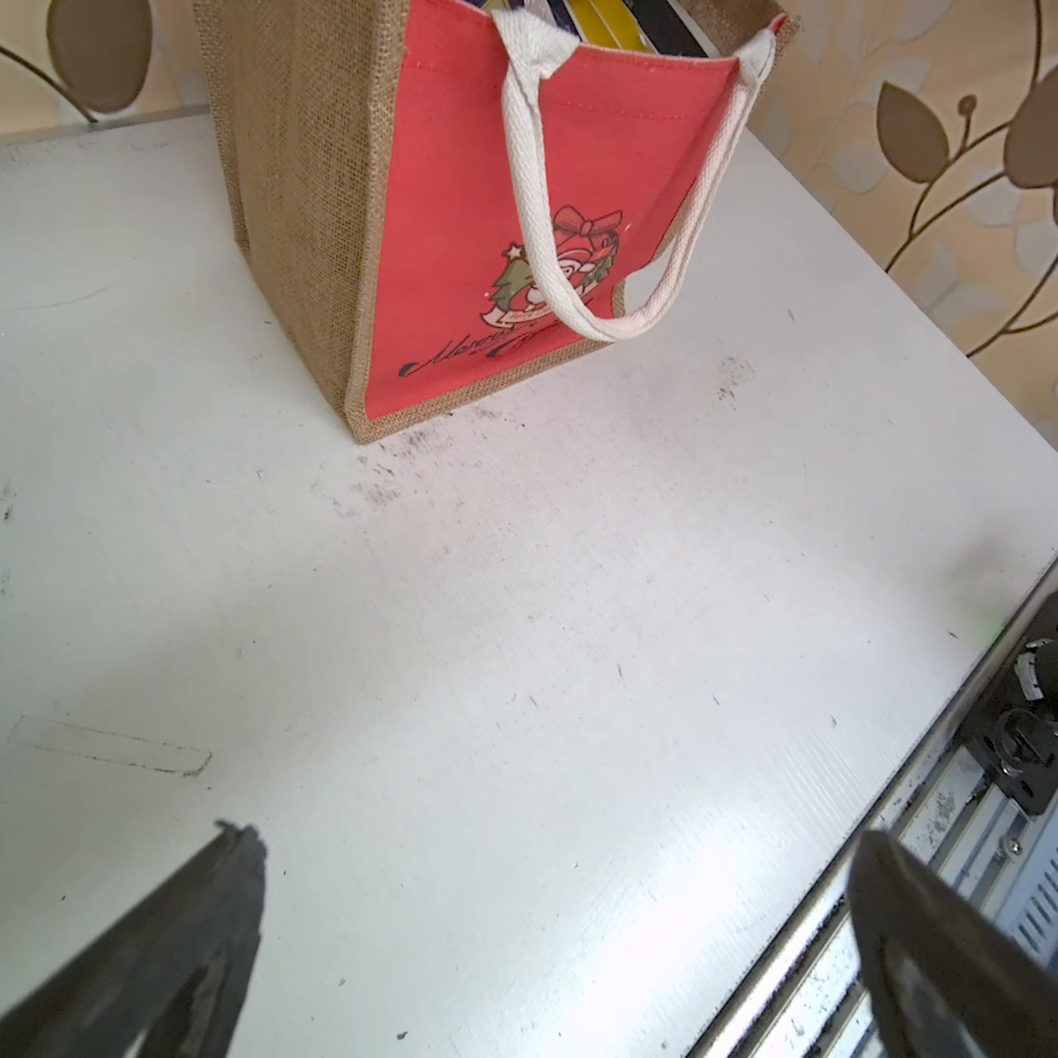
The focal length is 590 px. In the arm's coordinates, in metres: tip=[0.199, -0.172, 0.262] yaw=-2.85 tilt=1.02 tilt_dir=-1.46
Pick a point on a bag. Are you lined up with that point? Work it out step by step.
Bag: pixel (445, 214)
Where the gripper would land if it went straight down: (427, 881)
Offset right in the image ≈ -0.033 m (measured in the arm's xy plane; from this camera angle, the point appears right of the landing spot)
Offset up in the image ≈ 0.263 m
Image right, in the arm's axes = (cos(yaw), sin(yaw)) = (cos(-2.85), sin(-2.85)) = (-0.958, -0.287)
Image up, in the arm's axes = (-sin(yaw), cos(yaw)) = (0.287, -0.958)
Move = offset right × image right + offset up × image up = -0.033 × (-0.958, -0.287) + 0.263 × (0.287, -0.958) = (0.107, -0.242) m
Goal = tip + move = (0.199, -0.172) + (0.107, -0.242) = (0.306, -0.414) m
Distance to move = √(0.107² + (-0.242)²) = 0.265 m
Lined up (within 0.02 m)? 0.265 ≥ 0.02, so no
